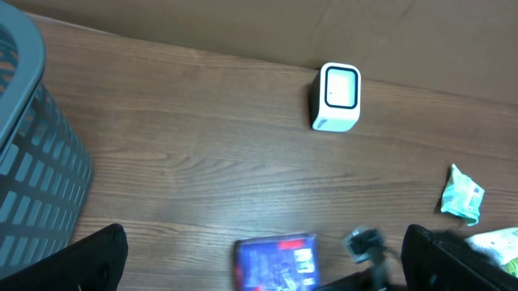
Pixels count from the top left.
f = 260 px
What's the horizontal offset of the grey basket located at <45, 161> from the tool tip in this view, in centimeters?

23.6 centimeters left to line up with the grey basket located at <45, 161>.

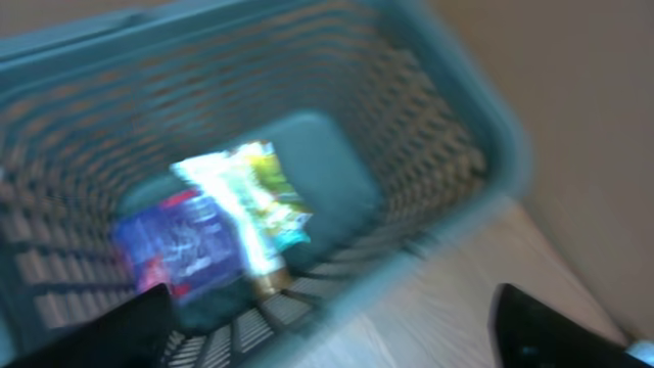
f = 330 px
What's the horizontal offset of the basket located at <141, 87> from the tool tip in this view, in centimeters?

17.9 centimeters left to line up with the basket located at <141, 87>.

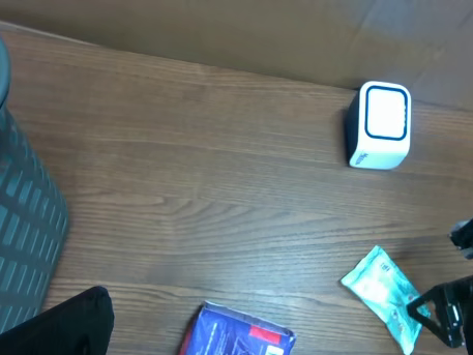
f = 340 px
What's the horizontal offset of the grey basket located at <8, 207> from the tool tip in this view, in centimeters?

23.6 centimeters left to line up with the grey basket located at <8, 207>.

